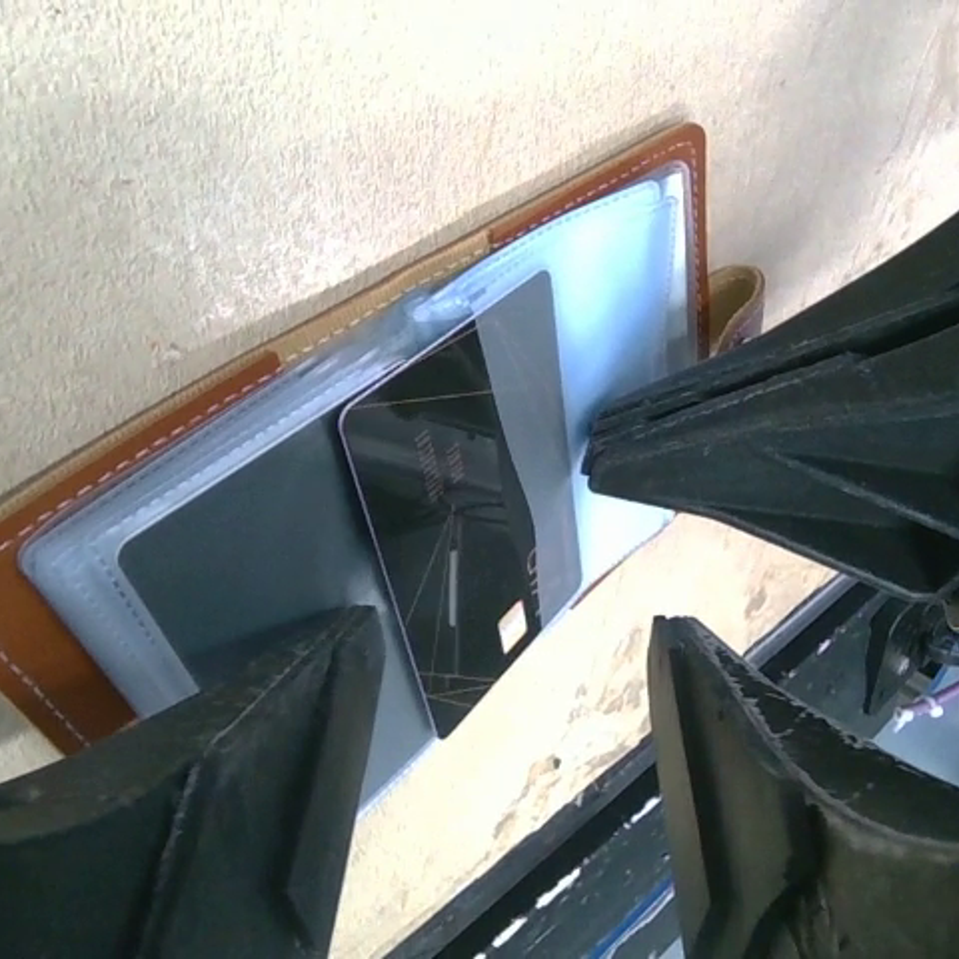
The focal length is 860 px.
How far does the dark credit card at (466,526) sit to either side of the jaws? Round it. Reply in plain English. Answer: 0.01 m left.
